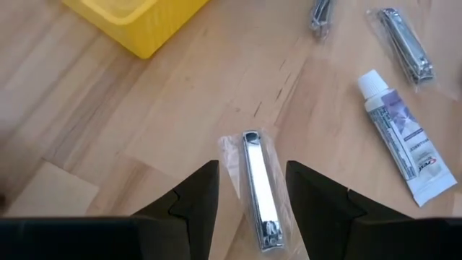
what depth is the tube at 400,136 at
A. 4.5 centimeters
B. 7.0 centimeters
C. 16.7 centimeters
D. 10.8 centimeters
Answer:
C
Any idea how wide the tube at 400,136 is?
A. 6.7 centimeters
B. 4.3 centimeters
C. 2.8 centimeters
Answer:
C
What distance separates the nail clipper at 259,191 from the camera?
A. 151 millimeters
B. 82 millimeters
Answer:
A
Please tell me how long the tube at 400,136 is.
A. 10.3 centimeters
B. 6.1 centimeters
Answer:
A
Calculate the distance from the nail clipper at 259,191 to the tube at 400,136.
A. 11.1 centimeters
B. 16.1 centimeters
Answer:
A
